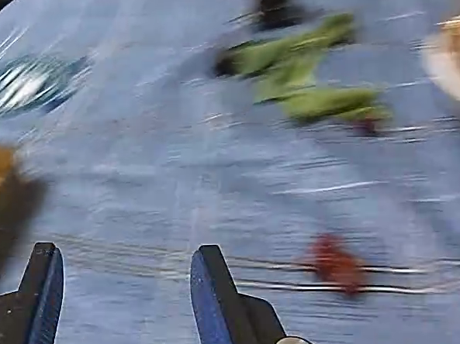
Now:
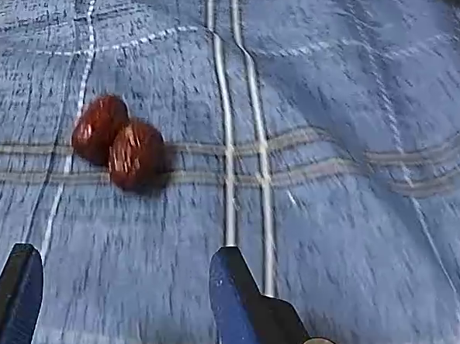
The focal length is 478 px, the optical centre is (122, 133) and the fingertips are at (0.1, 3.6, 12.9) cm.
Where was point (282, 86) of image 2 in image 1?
[433, 227]
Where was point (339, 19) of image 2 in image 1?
out of view
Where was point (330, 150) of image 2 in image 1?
out of view
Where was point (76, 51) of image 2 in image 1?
[292, 192]
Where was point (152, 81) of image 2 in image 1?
[350, 220]
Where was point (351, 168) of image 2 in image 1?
out of view
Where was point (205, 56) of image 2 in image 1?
[384, 204]
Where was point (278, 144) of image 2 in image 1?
[431, 268]
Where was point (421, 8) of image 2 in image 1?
out of view
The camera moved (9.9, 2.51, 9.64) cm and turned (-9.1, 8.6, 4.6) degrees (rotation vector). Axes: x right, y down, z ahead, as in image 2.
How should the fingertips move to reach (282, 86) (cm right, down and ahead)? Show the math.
Same point in image 1: (433, 227)
Lens distortion: too large to triangulate
Depth ≈ 20.4 cm
Right of the camera ≈ 7.2 cm
Down from the camera ≈ -2.1 cm
Offset = (right, down, depth) − fingertips = (7.2, -2.1, 20.4) − (0.1, 3.6, 12.9) = (7.1, -5.7, 7.5) cm
Is that point where the fingertips would close? no
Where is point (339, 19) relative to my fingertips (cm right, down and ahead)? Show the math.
Same point in image 1: out of view, so can't triangulate
Depth ≈ 23.3 cm
Right of the camera ≈ 11.7 cm
Down from the camera ≈ -6.1 cm
Offset = (right, down, depth) − fingertips = (11.7, -6.1, 23.3) − (0.1, 3.6, 12.9) = (11.6, -9.7, 10.4) cm
Is that point where the fingertips would close? no
